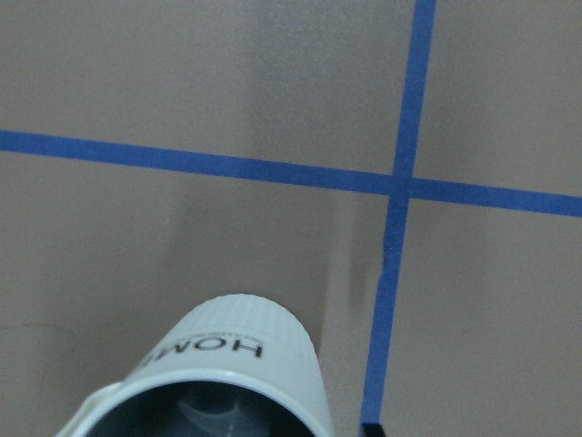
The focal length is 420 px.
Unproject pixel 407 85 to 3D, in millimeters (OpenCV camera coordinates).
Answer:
(56, -64, 204)

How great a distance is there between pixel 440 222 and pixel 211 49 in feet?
0.461

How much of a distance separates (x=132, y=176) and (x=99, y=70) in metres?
0.053

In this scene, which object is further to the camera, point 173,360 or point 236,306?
point 236,306

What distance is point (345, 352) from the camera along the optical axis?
214 millimetres

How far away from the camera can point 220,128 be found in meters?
0.206

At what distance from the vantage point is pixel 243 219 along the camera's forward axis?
209 millimetres

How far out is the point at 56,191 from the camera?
0.208 metres

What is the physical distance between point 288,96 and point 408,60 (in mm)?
61

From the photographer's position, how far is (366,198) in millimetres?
208

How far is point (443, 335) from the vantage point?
0.213 metres

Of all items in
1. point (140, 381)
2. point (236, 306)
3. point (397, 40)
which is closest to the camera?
point (140, 381)

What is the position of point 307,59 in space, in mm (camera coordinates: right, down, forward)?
(8, -76, 204)

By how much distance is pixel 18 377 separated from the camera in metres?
0.214

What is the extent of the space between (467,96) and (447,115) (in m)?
0.013

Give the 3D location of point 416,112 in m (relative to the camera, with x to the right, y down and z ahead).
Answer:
(0.061, -0.051, 0.205)

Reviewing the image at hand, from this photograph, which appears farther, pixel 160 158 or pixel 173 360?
pixel 160 158

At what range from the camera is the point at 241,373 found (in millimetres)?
116

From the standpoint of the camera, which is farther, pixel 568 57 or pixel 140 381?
pixel 568 57

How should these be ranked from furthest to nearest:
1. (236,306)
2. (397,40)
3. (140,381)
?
(397,40)
(236,306)
(140,381)

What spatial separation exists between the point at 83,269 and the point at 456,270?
0.187 metres

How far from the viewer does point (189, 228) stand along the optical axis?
209 millimetres

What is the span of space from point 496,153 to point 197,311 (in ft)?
0.530
